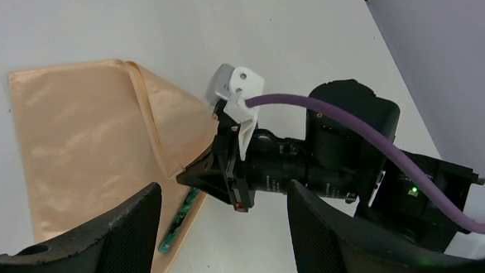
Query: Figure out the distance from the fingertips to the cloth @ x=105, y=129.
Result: Approximately 38.4cm
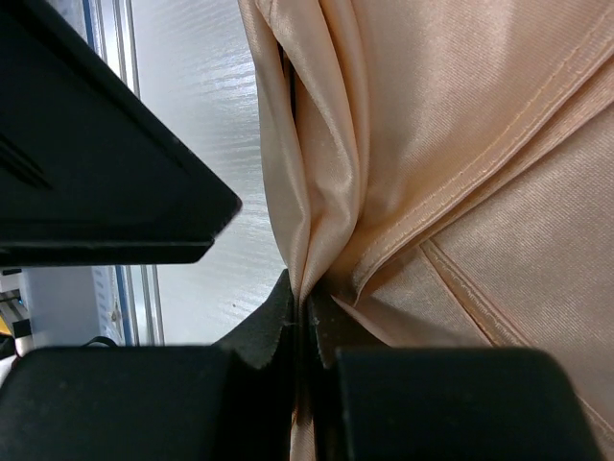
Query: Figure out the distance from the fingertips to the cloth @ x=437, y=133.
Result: Approximately 7.6cm
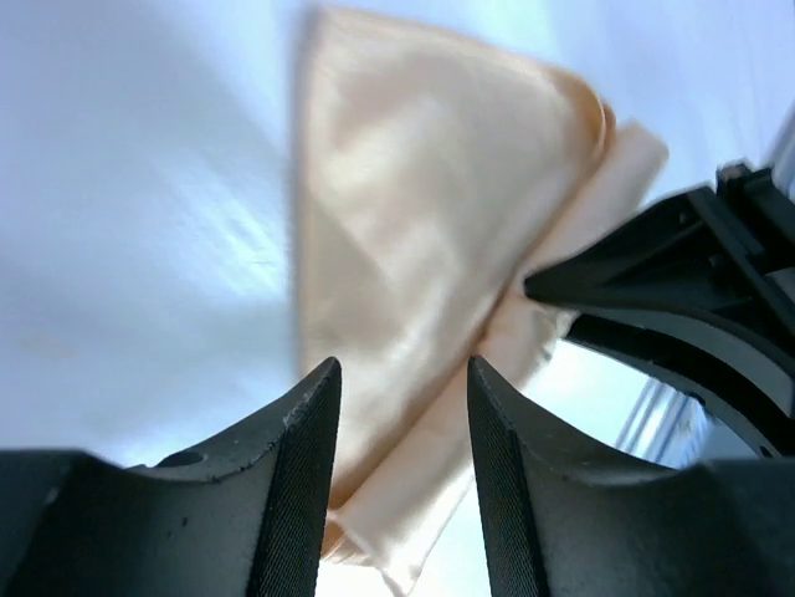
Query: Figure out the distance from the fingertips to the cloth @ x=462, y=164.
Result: Approximately 10.7cm
